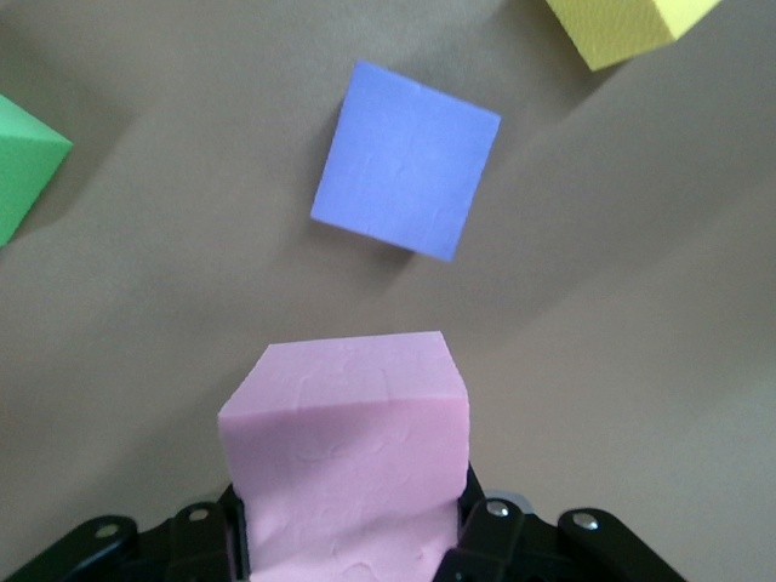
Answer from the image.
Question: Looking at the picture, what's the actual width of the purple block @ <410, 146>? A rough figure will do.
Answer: 6 cm

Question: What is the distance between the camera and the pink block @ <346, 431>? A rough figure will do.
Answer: 11 cm

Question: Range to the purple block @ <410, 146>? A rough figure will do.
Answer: 17 cm

